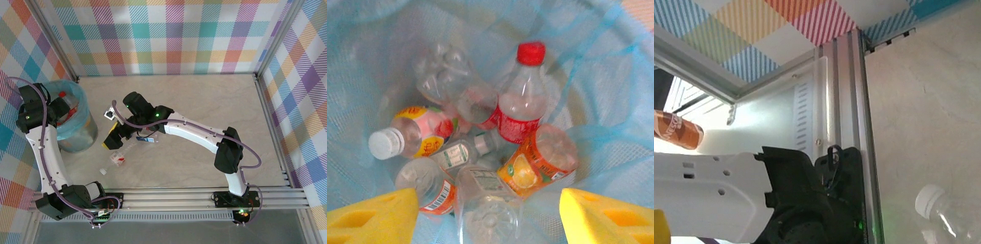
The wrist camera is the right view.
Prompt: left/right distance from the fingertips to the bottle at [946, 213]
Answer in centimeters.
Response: Just about 11.0 cm right.

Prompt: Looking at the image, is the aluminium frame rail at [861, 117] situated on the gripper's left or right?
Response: Right.

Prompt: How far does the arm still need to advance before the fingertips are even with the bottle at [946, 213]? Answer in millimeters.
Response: I'd say 167 mm.

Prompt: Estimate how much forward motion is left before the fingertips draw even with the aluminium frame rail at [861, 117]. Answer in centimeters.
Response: I'd say 33.1 cm.

